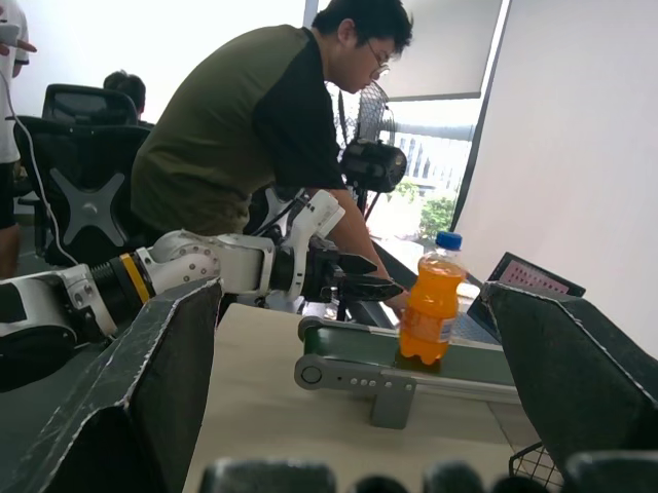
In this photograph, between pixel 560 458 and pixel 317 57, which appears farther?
pixel 317 57

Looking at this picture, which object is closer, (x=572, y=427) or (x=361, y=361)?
(x=572, y=427)

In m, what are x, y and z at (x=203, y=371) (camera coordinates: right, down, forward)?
(-0.027, 0.027, 0.088)

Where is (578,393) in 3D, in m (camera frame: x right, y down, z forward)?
(0.044, 0.026, 0.069)

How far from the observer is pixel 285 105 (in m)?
0.87

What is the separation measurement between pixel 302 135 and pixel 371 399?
590mm

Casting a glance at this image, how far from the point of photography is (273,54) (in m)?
0.88

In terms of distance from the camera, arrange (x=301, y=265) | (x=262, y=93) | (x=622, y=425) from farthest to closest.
(x=262, y=93), (x=301, y=265), (x=622, y=425)

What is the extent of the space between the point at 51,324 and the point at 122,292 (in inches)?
2.21

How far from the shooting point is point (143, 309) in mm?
75

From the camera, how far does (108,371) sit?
0.198 ft

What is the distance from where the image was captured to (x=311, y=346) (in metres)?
0.46

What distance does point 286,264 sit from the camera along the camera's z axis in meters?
0.42

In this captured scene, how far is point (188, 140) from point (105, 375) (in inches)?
36.16

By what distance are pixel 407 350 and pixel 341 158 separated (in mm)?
653

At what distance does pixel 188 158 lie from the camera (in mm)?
909

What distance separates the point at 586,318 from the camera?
7.1 cm
